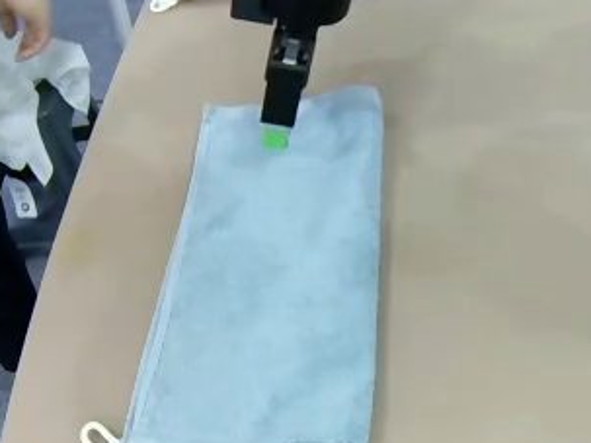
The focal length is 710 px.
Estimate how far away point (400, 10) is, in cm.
71.8
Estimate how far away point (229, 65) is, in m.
0.67
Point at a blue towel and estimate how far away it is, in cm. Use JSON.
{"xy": [256, 379], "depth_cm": 49.5}
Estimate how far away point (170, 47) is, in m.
0.69
